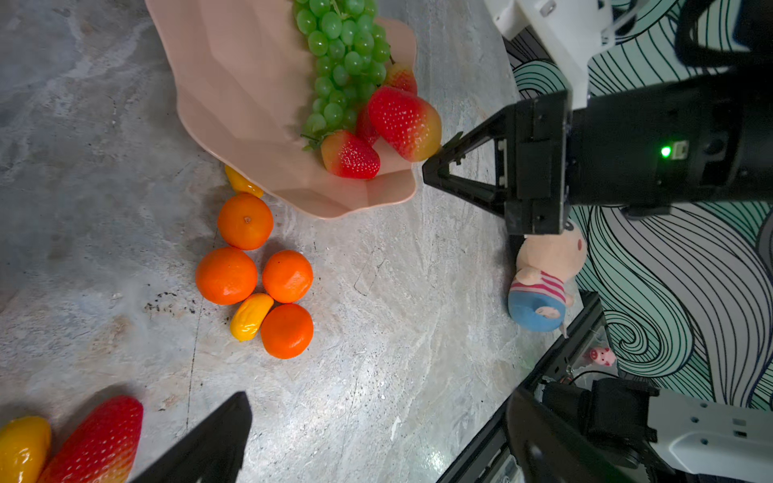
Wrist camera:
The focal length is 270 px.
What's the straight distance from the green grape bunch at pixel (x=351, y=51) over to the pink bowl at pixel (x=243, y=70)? 4.0 inches
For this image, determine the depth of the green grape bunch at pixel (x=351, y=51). 10.3 inches
